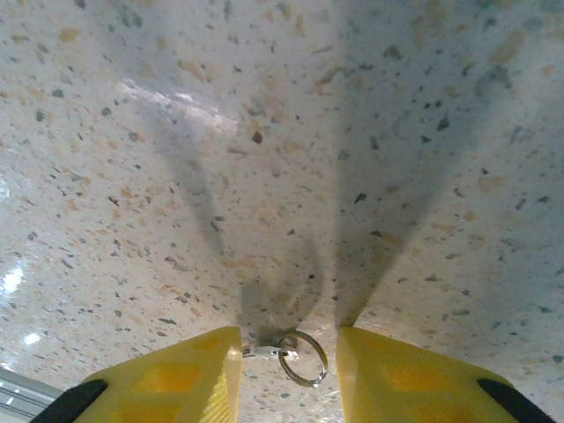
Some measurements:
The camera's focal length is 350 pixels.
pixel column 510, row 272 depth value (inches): 2.7
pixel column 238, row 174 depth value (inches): 2.7
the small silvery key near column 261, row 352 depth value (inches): 4.1
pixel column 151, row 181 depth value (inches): 2.9
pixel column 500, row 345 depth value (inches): 3.2
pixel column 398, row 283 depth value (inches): 3.0
